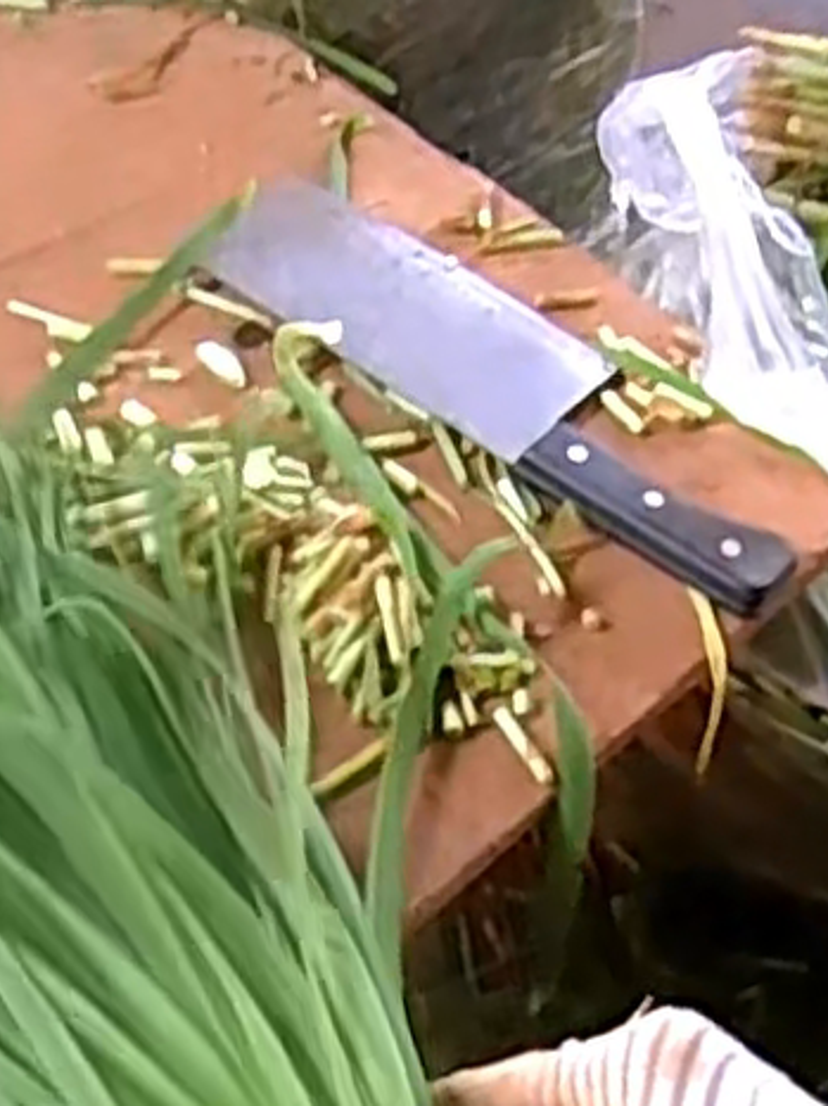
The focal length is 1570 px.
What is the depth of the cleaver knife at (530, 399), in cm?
57.2
